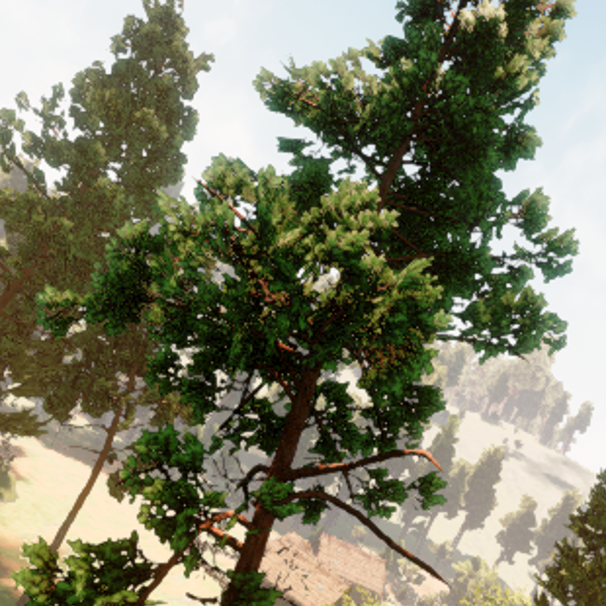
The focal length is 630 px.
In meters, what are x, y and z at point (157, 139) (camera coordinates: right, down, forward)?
(-9.59, -10.64, 41.70)

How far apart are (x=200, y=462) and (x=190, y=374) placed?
500cm

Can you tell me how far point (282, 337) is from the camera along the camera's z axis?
9309mm

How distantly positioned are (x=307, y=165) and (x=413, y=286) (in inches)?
224

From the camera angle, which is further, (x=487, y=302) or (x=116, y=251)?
(x=487, y=302)

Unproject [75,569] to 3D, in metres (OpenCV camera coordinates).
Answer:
(-2.92, 3.42, 7.75)

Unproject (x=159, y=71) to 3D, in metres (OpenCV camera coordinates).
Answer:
(-10.22, -16.34, 45.36)

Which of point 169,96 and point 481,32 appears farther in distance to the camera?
point 169,96

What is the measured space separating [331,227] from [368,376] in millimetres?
2783

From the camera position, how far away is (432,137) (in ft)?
47.1

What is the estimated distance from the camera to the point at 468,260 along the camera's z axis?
12003 millimetres

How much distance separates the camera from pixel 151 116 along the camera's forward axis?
4198 cm

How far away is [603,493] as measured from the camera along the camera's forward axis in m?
36.9

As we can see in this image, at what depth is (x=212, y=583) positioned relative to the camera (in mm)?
72443

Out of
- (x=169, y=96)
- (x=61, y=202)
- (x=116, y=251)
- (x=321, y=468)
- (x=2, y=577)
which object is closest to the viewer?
(x=321, y=468)

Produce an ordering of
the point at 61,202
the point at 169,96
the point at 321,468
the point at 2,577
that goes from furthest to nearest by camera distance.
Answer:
the point at 2,577 > the point at 169,96 > the point at 61,202 > the point at 321,468

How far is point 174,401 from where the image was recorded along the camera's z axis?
43.3 meters

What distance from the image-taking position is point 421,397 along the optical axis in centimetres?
1288

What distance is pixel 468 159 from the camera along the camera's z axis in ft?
41.0

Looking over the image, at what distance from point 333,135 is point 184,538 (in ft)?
30.5

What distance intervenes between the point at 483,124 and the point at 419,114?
1432mm

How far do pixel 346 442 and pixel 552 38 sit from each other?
9.75m

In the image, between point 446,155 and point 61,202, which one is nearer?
point 446,155
